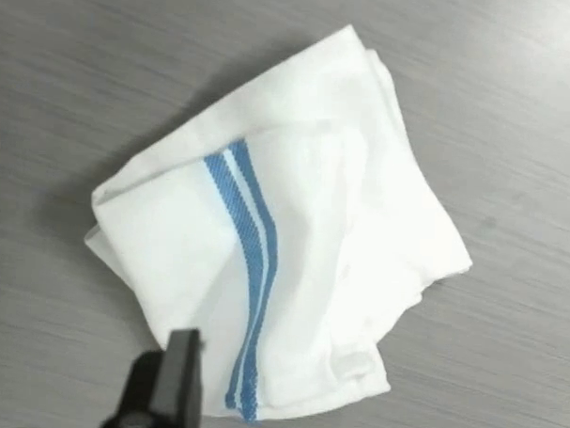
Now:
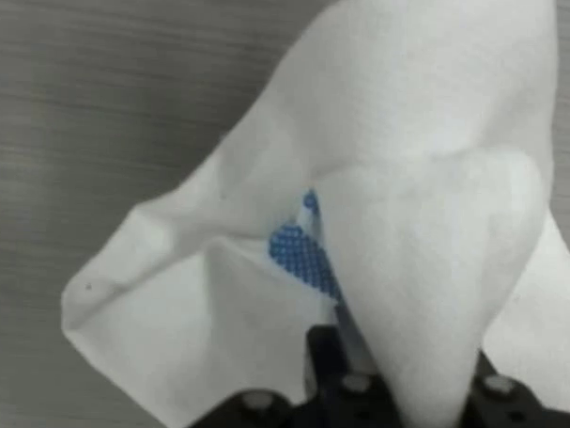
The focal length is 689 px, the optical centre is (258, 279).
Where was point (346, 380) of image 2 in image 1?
on the gripper
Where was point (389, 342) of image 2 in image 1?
moved
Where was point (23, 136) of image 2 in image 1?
[31, 218]
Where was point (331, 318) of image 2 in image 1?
moved
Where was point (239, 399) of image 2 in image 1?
on the gripper
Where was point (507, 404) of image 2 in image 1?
on the gripper
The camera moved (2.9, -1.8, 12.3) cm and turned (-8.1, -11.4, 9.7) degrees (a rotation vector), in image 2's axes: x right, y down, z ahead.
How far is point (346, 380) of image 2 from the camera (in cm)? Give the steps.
Match in image 1: it moves with the camera, so can't triangulate
Estimated depth ≈ 13.2 cm
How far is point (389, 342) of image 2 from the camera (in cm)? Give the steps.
Match in image 1: it moved, so can't triangulate
Estimated depth ≈ 13.6 cm
